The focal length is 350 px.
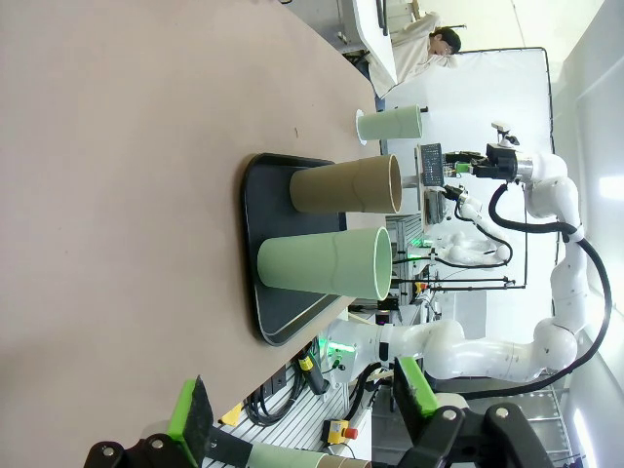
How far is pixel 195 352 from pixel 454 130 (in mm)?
2897

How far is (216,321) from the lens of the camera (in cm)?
38.4

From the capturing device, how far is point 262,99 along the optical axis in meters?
0.466

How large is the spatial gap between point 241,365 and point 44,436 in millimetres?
266

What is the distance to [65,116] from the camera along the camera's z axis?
8.34 inches

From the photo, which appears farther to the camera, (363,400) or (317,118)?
(363,400)

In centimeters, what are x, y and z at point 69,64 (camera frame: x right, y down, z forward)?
(-18.3, -13.7, 20.7)

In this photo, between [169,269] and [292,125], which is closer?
[169,269]

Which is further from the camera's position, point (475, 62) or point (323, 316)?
point (475, 62)

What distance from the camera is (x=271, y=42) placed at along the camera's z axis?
1.588 feet

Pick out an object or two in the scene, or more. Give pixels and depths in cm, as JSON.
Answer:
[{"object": "mint cup", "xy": [327, 261], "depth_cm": 40.2}]

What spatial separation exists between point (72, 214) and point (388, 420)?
300.9cm

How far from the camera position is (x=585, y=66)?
2.335 m

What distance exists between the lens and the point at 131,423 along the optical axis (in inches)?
10.29

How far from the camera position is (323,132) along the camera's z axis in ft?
2.185

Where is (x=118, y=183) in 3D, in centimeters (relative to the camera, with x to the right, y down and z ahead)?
(-15.6, -4.8, 26.4)

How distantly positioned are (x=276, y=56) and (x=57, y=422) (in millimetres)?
542

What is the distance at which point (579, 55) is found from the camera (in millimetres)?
2362
